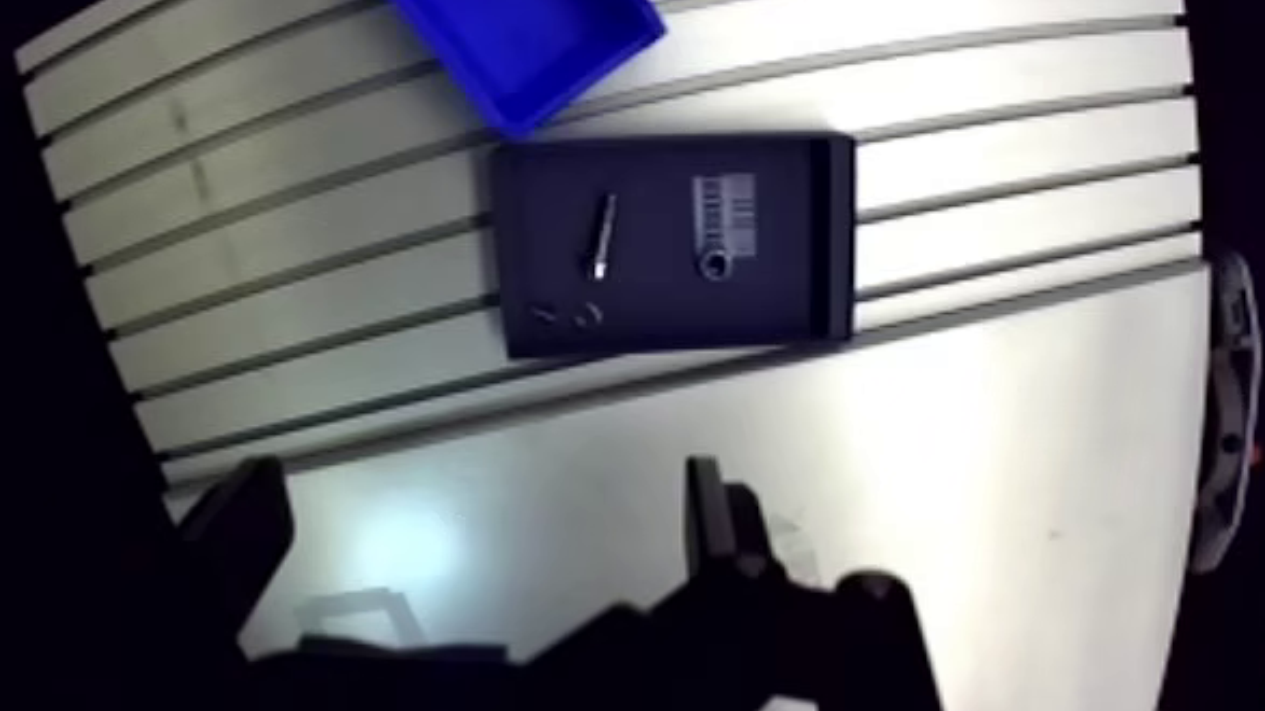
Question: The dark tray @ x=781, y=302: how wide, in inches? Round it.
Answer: Around 5 inches

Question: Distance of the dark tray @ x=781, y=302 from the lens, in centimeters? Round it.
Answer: Around 50 centimeters

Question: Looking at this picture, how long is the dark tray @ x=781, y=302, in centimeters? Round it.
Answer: Around 21 centimeters

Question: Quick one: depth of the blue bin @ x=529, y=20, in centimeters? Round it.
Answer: Around 44 centimeters

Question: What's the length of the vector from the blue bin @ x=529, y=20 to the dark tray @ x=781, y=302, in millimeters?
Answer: Around 229 millimeters

